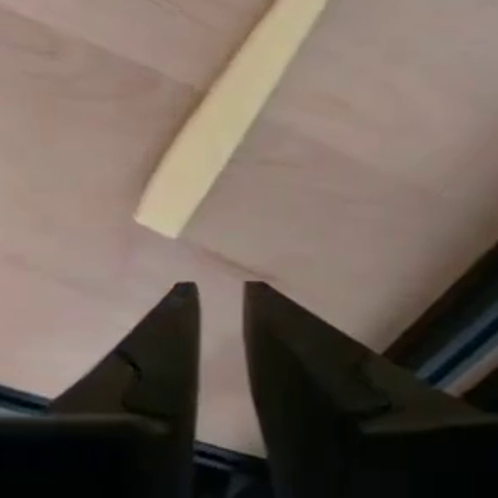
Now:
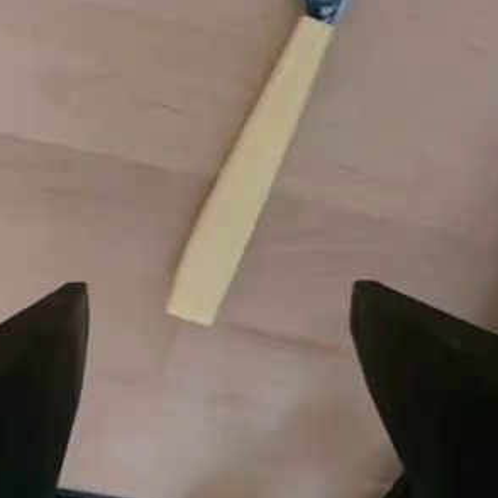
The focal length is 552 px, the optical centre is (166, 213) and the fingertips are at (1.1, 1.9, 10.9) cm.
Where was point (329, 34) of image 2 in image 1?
out of view
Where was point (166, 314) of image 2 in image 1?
[133, 221]
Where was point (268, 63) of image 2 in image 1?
out of view
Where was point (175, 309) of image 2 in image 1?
[142, 218]
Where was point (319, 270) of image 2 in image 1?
[288, 201]
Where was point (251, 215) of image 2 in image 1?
[234, 135]
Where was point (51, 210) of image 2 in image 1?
[32, 98]
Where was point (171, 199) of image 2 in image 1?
[156, 104]
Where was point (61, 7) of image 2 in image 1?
out of view
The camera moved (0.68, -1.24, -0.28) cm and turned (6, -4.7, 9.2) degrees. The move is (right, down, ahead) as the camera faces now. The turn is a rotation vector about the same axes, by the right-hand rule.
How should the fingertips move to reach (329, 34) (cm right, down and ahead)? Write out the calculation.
Same point in image 1: out of view, so can't triangulate
Depth ≈ 16.1 cm
Right of the camera = (x - centre x) · depth / focal length = (329 - 166) · 16.1 / 552 = 4.8 cm
Down from the camera = (y - centre y) · depth / focal length = (34 - 213) · 16.1 / 552 = -5.2 cm
From the fingertips = (right, down, depth) - fingertips = (4.8, -5.2, 16.1) - (1.1, 1.9, 10.9) = (3.7, -7.1, 5.2) cm
Between the fingers? no
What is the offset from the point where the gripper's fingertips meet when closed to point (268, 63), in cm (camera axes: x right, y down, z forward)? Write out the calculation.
Same point in image 1: out of view, so can't triangulate
Depth ≈ 16.8 cm
Right of the camera = (x - centre x) · depth / focal length = (268 - 166) · 16.8 / 552 = 3.1 cm
Down from the camera = (y - centre y) · depth / focal length = (63 - 213) · 16.8 / 552 = -4.6 cm
From the fingertips = (right, down, depth) - fingertips = (3.1, -4.6, 16.8) - (1.1, 1.9, 10.9) = (2.0, -6.5, 5.9) cm
Between the fingers? no
